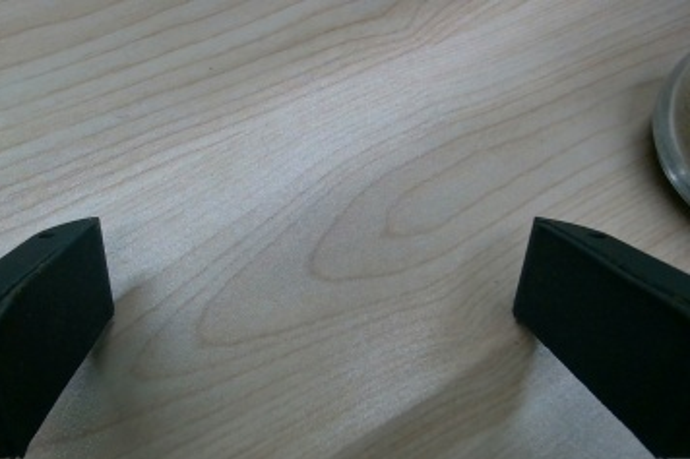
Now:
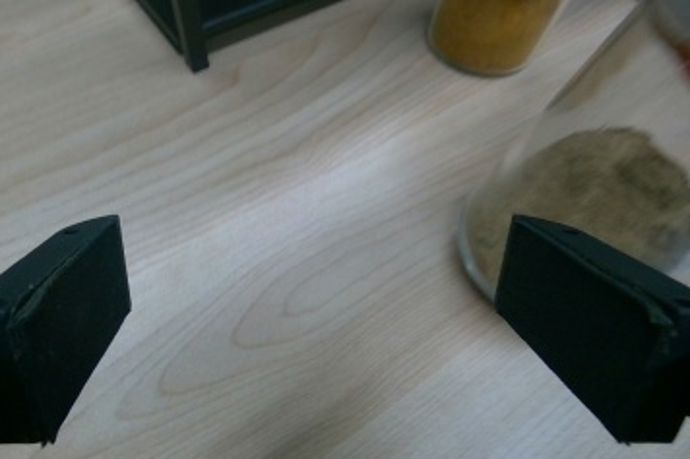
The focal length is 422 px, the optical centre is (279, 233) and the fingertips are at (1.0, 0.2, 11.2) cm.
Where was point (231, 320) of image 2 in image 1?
[306, 240]
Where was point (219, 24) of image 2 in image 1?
out of view
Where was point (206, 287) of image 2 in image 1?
[266, 191]
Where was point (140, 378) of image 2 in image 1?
[167, 319]
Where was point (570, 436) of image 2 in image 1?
out of view
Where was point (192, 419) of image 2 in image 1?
[250, 384]
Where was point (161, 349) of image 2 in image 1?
[200, 278]
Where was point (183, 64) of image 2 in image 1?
out of view
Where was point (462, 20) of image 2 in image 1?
out of view
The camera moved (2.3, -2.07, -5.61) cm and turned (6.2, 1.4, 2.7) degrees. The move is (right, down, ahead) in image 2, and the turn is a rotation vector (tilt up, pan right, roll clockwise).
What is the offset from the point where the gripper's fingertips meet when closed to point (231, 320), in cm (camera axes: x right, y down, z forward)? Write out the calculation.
Match in image 1: (306, 240)
Lens distortion: small
With the camera's turn undone = (306, 240) rotated by (-6.2, -1.4, -2.7) degrees = (297, 285)
Parallax in x = 297 - 231 = 66 px
Pixels from centre = 297 - 279 = 18 px
Depth = (focal length * move right - pixels from centre * move ahead) / parallax = (422 * 2.3 - 18 * (-5.61)) / 66 = (970.6 - (-100.98)) / 66 = 1071.58 / 66 = 16.2 cm
Right of the camera = (x - centre x) * depth / focal length = (231 - 279) * 16.2 / 422 = -1.8 cm
Down from the camera = (y - centre y) * depth / focal length = (320 - 233) * 16.2 / 422 = 3.3 cm
Offset = (right, down, depth) - fingertips = (-1.8, 3.3, 16.2) - (1.0, 0.2, 11.2) = (-2.8, 3.1, 5.0) cm
Between the fingers? no
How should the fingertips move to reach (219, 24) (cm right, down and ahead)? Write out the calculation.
Match in image 1: out of view, so can't triangulate
Estimated depth: about 24.0 cm
Right of the camera = (x - centre x) * depth / focal length = (219 - 279) * 24.0 / 422 = -3.4 cm
Down from the camera = (y - centre y) * depth / focal length = (24 - 233) * 24.0 / 422 = -11.9 cm
Offset = (right, down, depth) - fingertips = (-3.4, -11.9, 24.0) - (1.0, 0.2, 11.2) = (-4.4, -12.1, 12.8) cm
Between the fingers? no
